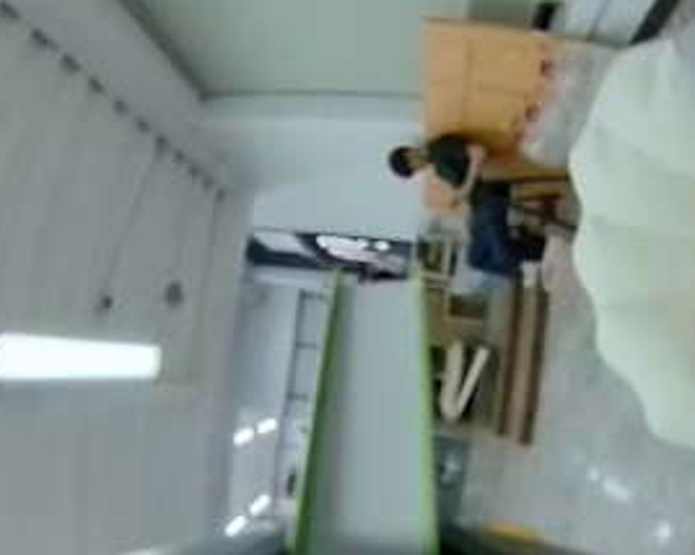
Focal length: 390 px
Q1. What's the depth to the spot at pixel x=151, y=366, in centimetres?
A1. 214.4 centimetres

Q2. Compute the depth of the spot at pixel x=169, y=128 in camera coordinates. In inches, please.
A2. 97.0 inches

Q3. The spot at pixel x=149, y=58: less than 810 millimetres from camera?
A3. No

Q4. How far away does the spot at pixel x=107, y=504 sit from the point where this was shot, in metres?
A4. 2.061 metres

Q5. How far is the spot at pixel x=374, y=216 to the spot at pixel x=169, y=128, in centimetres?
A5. 196.0 centimetres

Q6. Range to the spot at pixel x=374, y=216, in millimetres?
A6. 3737 millimetres

